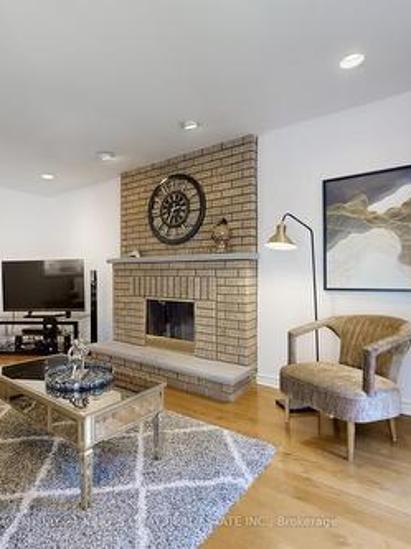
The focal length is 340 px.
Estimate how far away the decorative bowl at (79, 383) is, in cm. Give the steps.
Edge pixels: (44, 380), (113, 380)
Actual size: about 38.3 cm
Size in the image = 113 - 44 = 69 px
Depth = focal length * actual size / size in the image = 340 * 38.3 / 69 = 188.7 cm
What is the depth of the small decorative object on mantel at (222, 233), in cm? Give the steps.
Edge pixels: (221, 217), (221, 253)
Actual size: about 34.3 cm
Size in the image = 253 - 217 = 36 px
Depth = focal length * actual size / size in the image = 340 * 34.3 / 36 = 323.9 cm
